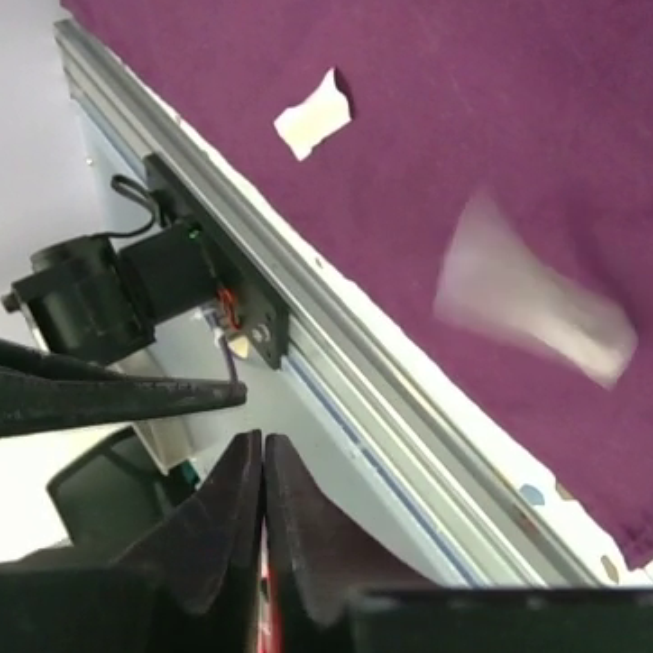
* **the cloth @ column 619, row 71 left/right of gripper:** right
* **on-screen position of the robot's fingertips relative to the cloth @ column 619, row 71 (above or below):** below
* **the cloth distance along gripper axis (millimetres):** 96
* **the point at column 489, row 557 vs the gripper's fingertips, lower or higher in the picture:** lower
